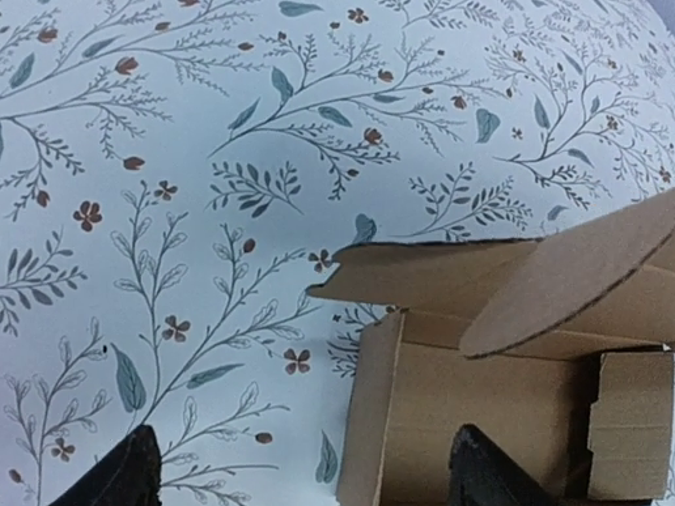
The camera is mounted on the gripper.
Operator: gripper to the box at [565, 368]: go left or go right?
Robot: right
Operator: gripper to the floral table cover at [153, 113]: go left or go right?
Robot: left
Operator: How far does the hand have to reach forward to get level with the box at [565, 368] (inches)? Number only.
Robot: 4.5
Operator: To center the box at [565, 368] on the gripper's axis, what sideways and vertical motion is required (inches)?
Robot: right: 6.4, down: 3.7
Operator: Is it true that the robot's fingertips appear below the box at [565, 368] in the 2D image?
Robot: Yes.
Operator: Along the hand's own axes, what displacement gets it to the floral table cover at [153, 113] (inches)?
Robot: left: 3.6, up: 1.6, forward: 7.7
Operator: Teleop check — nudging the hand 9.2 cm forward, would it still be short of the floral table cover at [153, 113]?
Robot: Yes.
